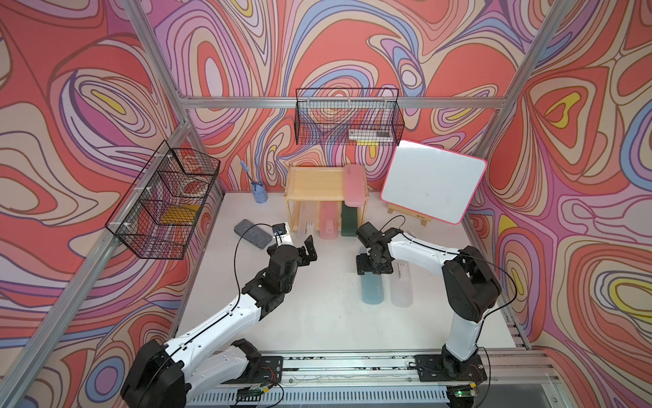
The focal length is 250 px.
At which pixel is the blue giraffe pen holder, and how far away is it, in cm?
(260, 194), 114.7 cm
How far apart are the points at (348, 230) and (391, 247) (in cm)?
38.5
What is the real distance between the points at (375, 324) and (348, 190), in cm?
47.9
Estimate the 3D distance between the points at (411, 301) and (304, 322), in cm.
38.5
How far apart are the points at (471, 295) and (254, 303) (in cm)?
45.0
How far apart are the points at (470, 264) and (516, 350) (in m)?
0.513
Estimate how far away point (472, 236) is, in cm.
109.5
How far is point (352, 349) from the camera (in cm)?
81.7
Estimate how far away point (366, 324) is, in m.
0.840
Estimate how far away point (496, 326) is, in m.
0.834
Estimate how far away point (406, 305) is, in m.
0.883
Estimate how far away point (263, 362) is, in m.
0.756
